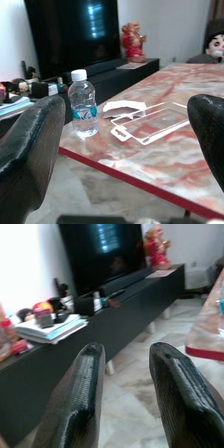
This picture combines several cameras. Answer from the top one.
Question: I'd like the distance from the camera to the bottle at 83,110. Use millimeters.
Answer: 358

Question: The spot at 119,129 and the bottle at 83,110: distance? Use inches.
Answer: 3.1

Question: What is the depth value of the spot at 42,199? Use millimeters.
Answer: 71

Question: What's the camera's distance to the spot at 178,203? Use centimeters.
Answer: 24.2

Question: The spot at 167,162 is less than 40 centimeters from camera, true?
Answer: yes

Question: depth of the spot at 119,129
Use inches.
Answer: 14.6

